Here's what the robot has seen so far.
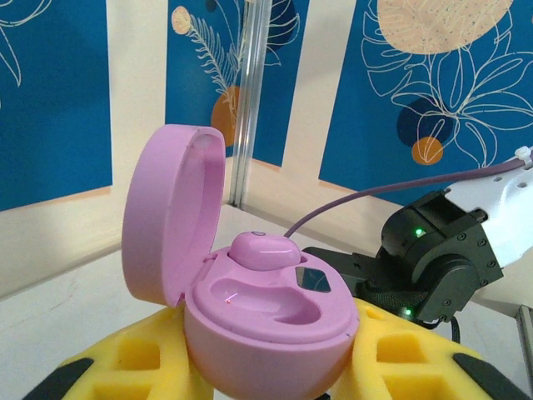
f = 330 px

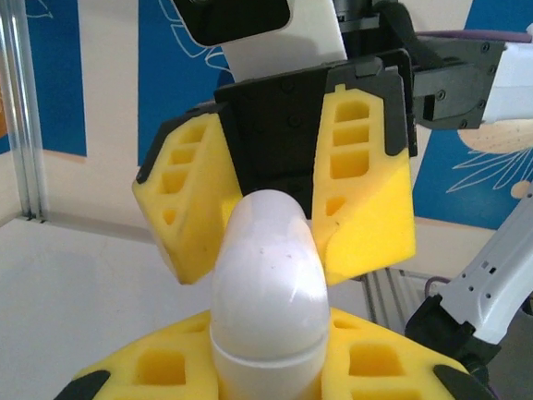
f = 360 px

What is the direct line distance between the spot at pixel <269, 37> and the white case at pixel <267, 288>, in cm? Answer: It's about 12.6 cm.
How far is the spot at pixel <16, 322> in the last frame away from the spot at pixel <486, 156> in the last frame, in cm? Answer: roughly 78.9 cm
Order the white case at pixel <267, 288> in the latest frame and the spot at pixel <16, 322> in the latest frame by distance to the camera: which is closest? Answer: The white case at pixel <267, 288> in the latest frame sits closer.
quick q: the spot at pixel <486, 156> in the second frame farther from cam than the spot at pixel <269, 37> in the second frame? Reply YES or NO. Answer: YES
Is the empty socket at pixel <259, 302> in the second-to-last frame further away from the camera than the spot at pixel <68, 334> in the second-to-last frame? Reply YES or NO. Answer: NO
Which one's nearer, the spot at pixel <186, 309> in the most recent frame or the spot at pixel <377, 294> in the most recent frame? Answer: Should be the spot at pixel <186, 309> in the most recent frame.
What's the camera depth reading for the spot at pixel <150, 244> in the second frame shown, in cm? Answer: It's about 71.5 cm away.
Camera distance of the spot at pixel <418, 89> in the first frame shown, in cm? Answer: The spot at pixel <418, 89> in the first frame shown sits about 67.9 cm away.
